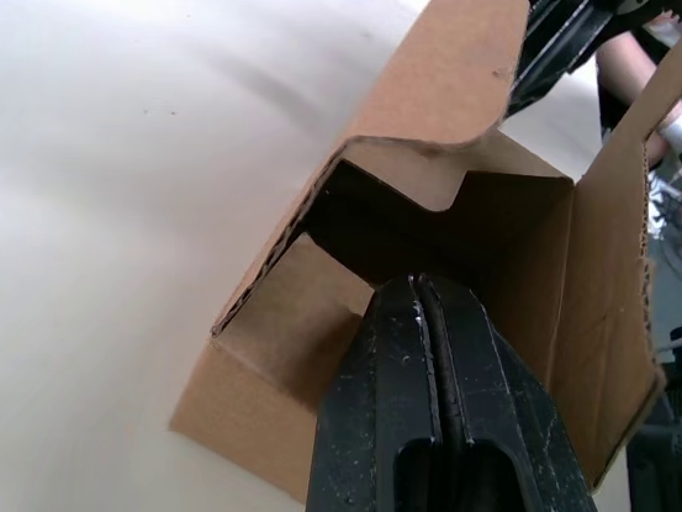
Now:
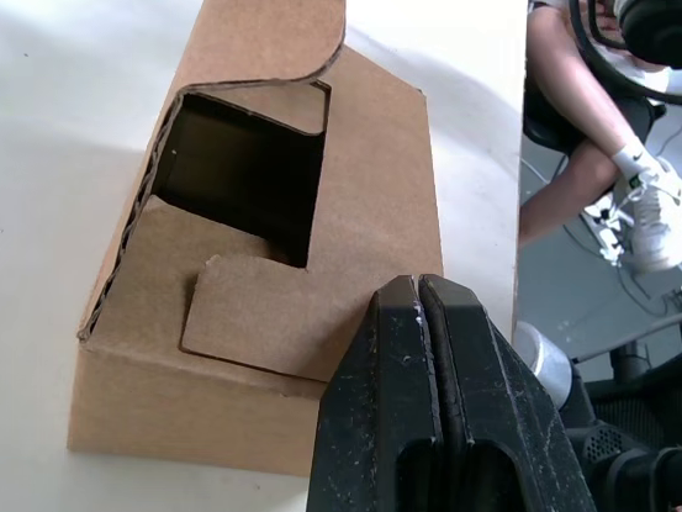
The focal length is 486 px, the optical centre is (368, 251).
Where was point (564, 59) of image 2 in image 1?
hidden
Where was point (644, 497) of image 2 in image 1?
out of view
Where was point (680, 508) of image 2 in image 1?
out of view
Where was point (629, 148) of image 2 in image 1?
[680, 121]
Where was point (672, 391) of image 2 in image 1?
out of view
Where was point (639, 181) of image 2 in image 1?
out of view
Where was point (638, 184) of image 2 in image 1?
out of view
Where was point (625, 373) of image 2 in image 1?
out of view
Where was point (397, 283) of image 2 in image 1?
on the gripper
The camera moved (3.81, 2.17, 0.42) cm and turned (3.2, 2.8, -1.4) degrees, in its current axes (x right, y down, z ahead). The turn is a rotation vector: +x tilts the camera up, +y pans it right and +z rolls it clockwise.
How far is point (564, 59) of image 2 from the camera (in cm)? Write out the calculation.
Match in image 1: hidden, so can't triangulate
Depth by eye ≈ 90.9 cm
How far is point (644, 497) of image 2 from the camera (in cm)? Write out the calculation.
Match in image 1: out of view, so can't triangulate
Depth by eye ≈ 25.4 cm
